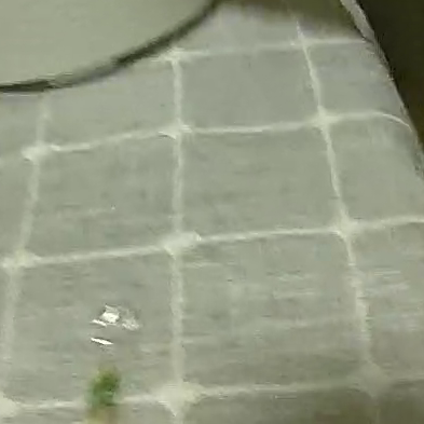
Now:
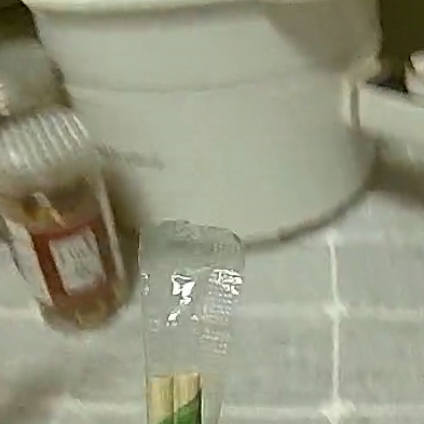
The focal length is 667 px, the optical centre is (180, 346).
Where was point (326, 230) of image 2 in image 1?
[169, 49]
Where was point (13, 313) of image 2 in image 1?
out of view
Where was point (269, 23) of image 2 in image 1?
out of view
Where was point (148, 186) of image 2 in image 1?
out of view
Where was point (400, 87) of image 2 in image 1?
out of view
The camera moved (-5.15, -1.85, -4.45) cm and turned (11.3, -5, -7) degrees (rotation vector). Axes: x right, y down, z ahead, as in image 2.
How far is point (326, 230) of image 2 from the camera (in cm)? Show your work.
Match in image 1: (169, 49)
Lens distortion: too large to triangulate
Estimated depth ≈ 41.9 cm
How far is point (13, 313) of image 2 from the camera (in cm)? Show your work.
Match in image 1: out of view, so can't triangulate
Estimated depth ≈ 41.0 cm
